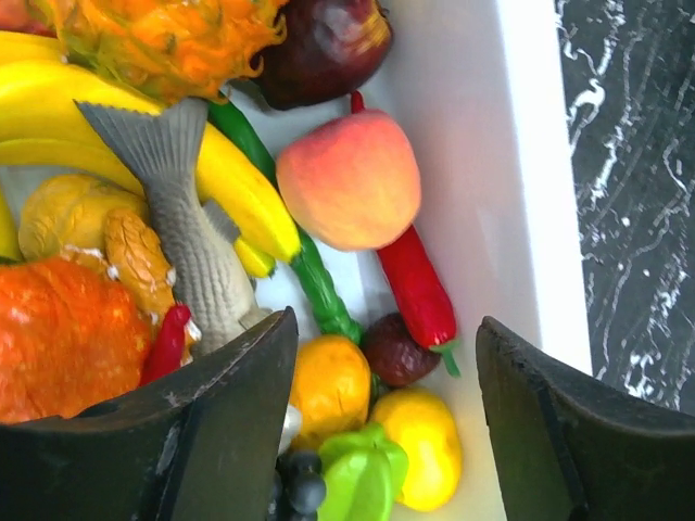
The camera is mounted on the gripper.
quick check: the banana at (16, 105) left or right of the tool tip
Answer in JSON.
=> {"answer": "left"}
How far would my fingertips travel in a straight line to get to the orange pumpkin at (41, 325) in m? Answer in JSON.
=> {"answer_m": 0.120}
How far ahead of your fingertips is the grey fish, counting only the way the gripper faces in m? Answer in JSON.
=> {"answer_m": 0.103}
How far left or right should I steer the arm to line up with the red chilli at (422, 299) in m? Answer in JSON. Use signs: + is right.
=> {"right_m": 0.020}
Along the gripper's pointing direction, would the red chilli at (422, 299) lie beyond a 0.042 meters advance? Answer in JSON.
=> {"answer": true}
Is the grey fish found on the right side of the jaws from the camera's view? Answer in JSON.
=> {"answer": false}
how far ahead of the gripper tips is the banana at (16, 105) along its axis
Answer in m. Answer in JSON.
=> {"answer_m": 0.091}
